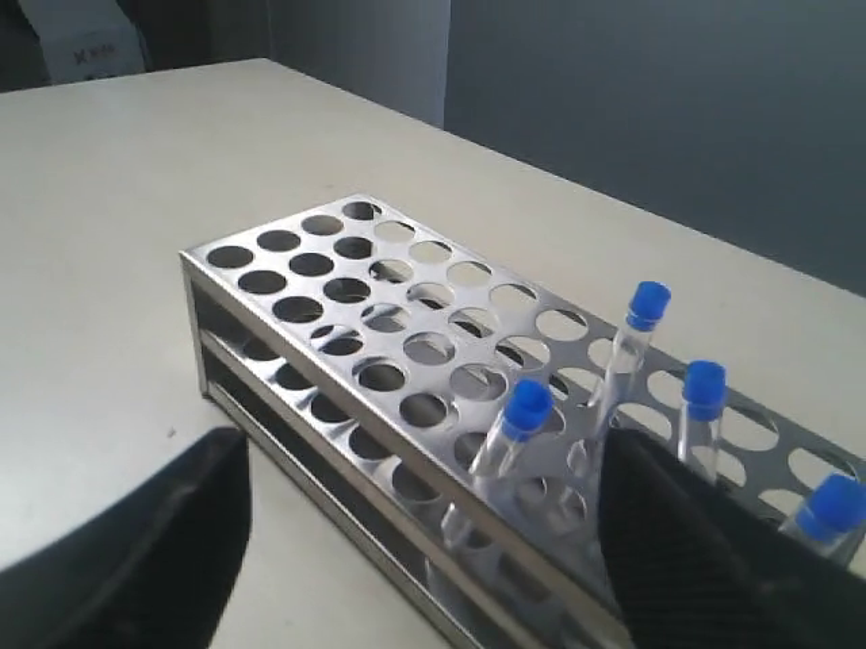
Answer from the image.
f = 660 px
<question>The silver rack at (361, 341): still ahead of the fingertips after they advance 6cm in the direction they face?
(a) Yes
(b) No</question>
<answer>a</answer>
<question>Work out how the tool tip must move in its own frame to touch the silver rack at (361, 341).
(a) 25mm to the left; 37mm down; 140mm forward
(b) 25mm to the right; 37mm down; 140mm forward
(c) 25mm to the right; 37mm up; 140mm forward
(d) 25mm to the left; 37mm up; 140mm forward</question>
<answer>a</answer>
